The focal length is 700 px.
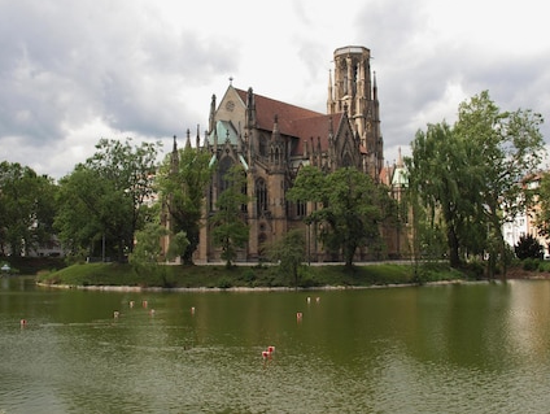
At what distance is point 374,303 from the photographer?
44.5m

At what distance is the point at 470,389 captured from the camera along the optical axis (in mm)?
18017

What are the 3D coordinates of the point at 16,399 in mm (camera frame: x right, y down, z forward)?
(-6304, 4670, 17336)

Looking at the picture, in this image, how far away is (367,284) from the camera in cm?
6314

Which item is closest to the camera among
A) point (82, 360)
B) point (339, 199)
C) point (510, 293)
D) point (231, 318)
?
point (82, 360)

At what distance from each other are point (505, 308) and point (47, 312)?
25.5 m

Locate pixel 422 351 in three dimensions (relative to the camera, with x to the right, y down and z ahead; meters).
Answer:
(4.98, 4.87, 24.08)

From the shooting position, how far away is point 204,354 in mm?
23806

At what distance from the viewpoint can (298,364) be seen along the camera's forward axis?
21921mm

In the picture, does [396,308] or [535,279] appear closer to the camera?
[396,308]

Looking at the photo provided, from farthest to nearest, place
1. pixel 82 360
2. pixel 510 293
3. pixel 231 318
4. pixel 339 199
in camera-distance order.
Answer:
1. pixel 339 199
2. pixel 510 293
3. pixel 231 318
4. pixel 82 360

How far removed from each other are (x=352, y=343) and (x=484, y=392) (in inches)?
342

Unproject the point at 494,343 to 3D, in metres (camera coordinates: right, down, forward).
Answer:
(7.95, 4.92, 25.72)

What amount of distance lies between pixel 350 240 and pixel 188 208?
50.5 feet

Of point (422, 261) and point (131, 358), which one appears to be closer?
point (131, 358)

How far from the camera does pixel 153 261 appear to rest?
196 ft

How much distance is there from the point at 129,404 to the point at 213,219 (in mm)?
52583

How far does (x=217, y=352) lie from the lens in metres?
24.3

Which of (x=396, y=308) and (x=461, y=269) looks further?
(x=461, y=269)

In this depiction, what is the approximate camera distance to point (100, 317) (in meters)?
37.1

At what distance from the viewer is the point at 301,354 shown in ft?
77.5

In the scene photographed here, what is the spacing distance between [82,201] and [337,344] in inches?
1944

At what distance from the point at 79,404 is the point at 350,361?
878 centimetres
